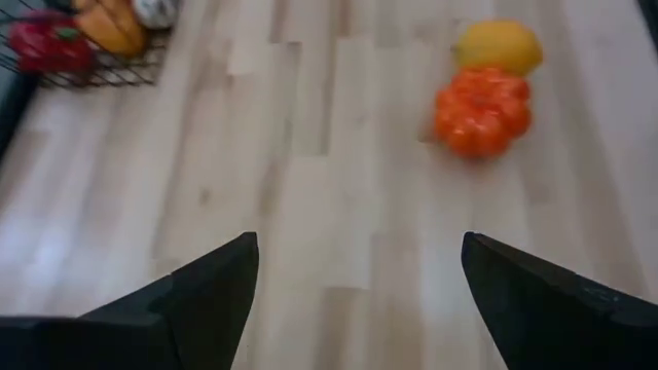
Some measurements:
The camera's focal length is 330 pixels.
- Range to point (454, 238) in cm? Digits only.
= 29.0
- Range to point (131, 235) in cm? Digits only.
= 34.1
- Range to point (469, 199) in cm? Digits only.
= 30.1
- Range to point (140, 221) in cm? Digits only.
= 34.6
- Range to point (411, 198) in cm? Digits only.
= 30.9
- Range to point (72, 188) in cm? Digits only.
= 37.5
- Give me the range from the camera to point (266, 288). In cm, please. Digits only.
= 30.0
